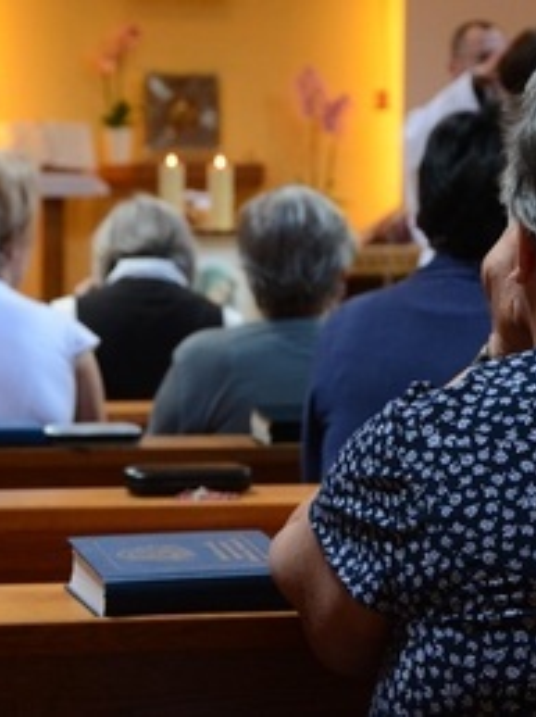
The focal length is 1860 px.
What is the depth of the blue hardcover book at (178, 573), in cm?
183.2
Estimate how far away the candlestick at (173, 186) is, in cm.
896.9
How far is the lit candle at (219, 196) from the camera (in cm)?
898.4
